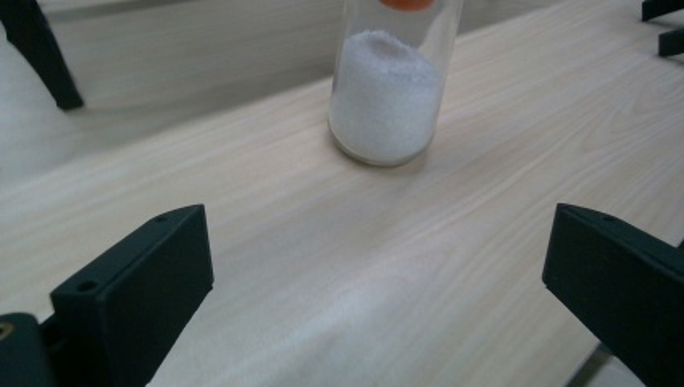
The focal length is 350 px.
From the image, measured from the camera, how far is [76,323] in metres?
0.056

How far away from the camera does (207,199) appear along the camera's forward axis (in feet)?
0.881

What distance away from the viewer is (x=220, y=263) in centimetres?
23.5
